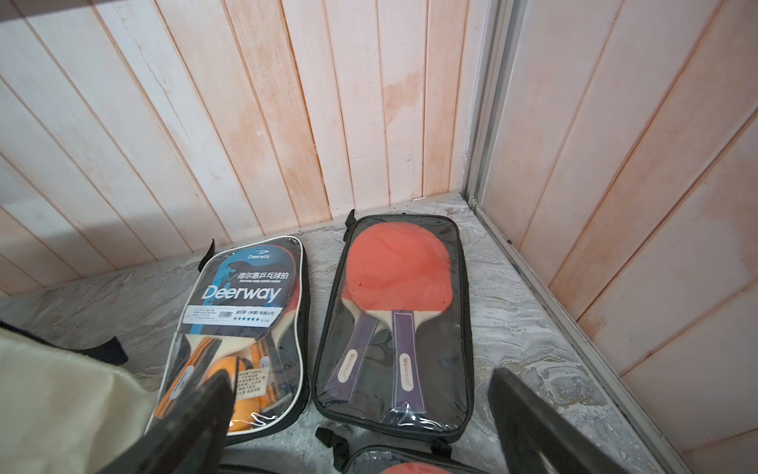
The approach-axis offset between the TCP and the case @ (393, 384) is 121 mm.
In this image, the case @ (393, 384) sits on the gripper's right.
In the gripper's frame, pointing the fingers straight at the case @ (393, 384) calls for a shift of 26 mm right and 167 mm down.
